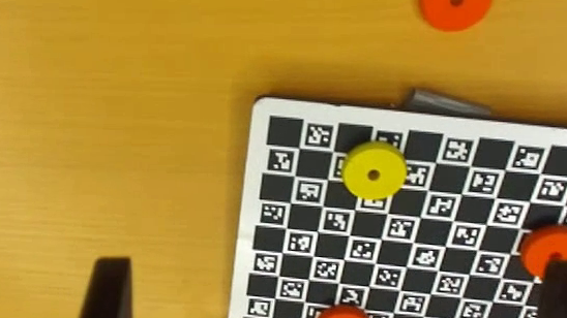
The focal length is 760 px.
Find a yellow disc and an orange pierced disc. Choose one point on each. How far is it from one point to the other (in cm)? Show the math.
Yellow disc: at (372, 164), depth ~ 44.3 cm
Orange pierced disc: at (557, 242), depth ~ 45.4 cm
Gap in the image plane ~ 12.2 cm
Depth gap = 45.4 - 44.3 = 1.1 cm
Total distance = sqrt(gap in the image plane**2 + depth gap**2) = sqrt(12.2**2 + 1.1**2) = 12.2 cm
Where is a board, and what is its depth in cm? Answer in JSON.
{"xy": [410, 255], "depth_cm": 48.5}
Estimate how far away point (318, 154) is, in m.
0.45
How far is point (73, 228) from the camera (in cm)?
51.9
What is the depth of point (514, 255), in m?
0.48
